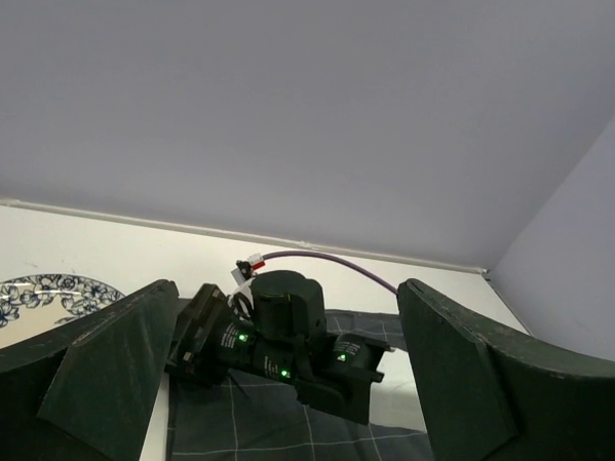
**Question:** Depth estimate for point x=65, y=42, please. Use centimeters. Number only.
**Answer:** 56.0

**Question:** the depth at point x=31, y=47? Use centimeters. Number only.
**Answer:** 55.4

**Question:** camera to point x=330, y=277 distance pls
Use centimeters. Number only.
**Answer:** 80.0

**Question:** How far are point x=205, y=70 and point x=575, y=10 from each other? Use centimeters. Number only.
**Answer:** 63.2

**Question:** Range to point x=436, y=104? Use centimeters. Number only.
**Answer:** 74.8

